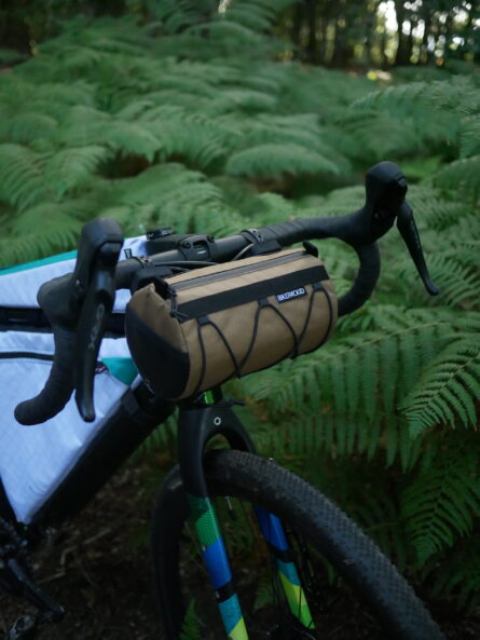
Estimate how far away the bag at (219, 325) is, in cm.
89.1
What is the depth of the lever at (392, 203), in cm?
93.9
